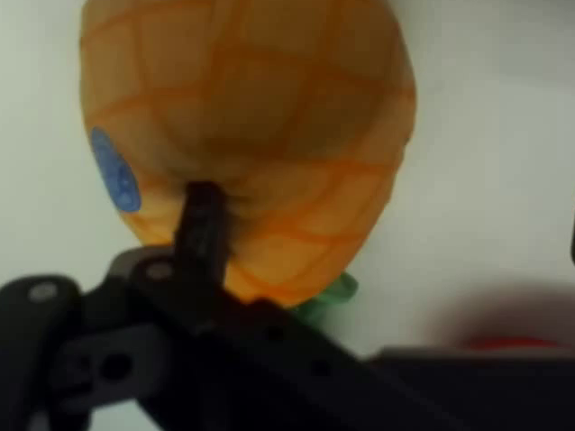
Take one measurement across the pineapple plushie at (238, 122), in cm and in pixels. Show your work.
Physical span ~ 8.0 cm
Endpoints: (91, 142), (414, 100)
Span in the image = sqrt((414 - 91)**2 + (142 - 100)**2) = 326 px
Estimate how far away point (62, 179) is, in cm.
23.8
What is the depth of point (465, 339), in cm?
25.9
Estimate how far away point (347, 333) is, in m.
0.263
